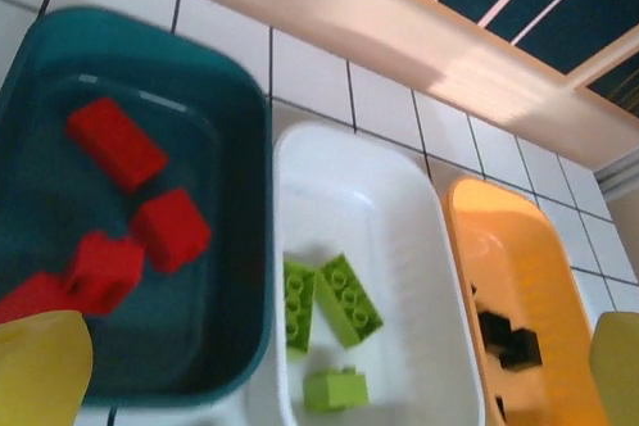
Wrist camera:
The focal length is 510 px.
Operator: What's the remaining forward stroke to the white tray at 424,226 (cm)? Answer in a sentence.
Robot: In the pointing direction, the distance still to close between the jaws and the white tray at 424,226 is 29.5 cm.
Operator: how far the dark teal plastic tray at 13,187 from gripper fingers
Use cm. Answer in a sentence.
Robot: The Euclidean distance from the gripper fingertips to the dark teal plastic tray at 13,187 is 28.9 cm.
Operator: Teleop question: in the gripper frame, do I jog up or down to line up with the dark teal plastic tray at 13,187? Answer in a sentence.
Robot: In the gripper's frame, pointing straight at the dark teal plastic tray at 13,187 requires the gripper to move down.
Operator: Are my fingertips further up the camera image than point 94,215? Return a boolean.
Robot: False.
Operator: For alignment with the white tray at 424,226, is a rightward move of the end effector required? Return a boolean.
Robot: true
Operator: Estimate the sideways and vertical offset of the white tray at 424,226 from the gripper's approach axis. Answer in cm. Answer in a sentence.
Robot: Aligning the claw with the white tray at 424,226 in the gripper's own frame takes 7.7 cm to the right and 18.0 cm down.
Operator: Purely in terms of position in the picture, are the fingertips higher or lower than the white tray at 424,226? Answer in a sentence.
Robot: In the picture, the fingertips appear lower than the white tray at 424,226.
